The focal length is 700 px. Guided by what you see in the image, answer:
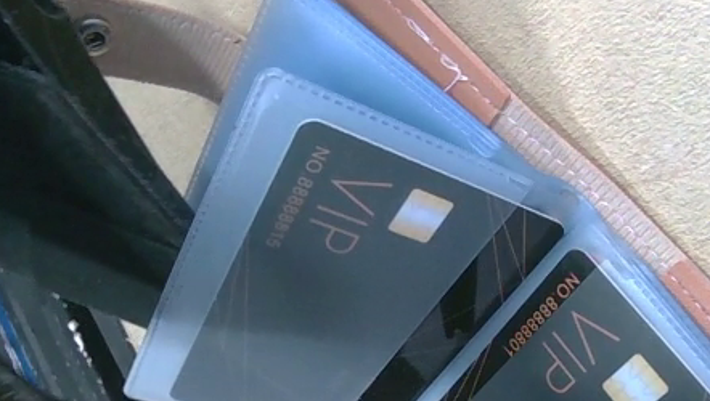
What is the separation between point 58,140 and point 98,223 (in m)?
0.019

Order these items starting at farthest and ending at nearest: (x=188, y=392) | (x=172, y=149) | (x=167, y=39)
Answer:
(x=172, y=149) → (x=167, y=39) → (x=188, y=392)

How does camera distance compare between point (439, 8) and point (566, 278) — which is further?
point (439, 8)

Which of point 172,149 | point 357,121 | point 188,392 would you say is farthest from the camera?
point 172,149

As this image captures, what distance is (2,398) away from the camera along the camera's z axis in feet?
0.349

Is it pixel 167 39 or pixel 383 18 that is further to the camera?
pixel 167 39

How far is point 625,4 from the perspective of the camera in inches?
4.82

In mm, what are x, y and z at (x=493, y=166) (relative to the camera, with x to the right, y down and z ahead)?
(25, -6, 126)

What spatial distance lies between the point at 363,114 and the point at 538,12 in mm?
44

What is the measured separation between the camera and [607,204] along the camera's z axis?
0.424 feet

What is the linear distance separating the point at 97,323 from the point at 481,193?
22.4cm

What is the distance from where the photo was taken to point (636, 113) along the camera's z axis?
0.405 ft

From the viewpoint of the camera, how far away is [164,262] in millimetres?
147

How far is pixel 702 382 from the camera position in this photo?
0.365 feet

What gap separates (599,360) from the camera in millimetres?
124

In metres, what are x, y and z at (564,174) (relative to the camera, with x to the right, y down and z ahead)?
(0.041, -0.005, 0.134)

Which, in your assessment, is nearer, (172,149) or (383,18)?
(383,18)

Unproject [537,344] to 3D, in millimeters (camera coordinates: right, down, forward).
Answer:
(36, 28, 134)

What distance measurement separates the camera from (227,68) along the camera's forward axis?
0.187m

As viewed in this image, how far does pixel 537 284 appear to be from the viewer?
0.439ft

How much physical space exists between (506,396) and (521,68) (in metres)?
0.067

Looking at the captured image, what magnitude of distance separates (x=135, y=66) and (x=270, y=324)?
3.28 inches
